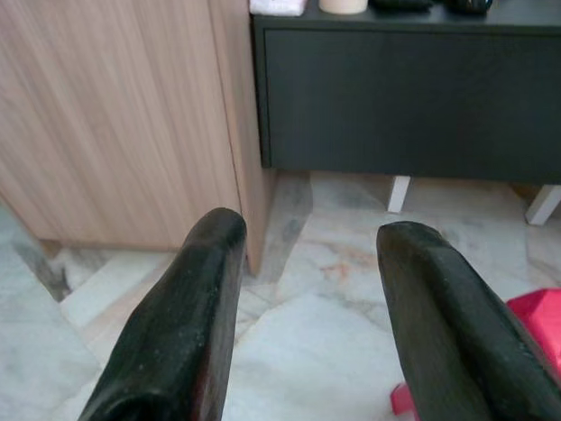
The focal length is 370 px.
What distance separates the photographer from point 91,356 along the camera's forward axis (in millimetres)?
786

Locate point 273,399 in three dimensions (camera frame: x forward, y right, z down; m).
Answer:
(0.720, -0.013, 0.374)

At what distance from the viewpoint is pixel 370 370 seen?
755mm

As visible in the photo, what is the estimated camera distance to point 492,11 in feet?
2.18

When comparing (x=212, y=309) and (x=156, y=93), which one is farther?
(x=156, y=93)

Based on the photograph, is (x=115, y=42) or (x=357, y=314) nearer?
(x=115, y=42)

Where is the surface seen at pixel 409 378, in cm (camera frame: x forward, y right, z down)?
(8.5, 3.0, 3.9)

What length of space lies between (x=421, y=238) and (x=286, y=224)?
95.7cm

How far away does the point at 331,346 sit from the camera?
31.23 inches

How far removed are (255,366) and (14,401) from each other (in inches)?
18.73

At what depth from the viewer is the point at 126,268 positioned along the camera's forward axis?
0.94m

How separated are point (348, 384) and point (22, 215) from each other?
82.3 centimetres

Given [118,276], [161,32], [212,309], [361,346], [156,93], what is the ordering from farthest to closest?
[118,276] > [361,346] > [156,93] > [161,32] > [212,309]

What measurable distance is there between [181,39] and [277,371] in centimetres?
63.9

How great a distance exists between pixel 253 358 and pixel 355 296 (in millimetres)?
279

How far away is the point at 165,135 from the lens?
25.31 inches

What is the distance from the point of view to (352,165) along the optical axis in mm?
849

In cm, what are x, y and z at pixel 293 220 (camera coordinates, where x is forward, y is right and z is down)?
(105.1, 3.8, 2.8)

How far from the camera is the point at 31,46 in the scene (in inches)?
21.71

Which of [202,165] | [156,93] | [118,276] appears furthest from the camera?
[118,276]

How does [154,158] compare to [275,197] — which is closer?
[154,158]

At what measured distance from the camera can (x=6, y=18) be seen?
1.720 ft

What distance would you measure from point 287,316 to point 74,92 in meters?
0.61
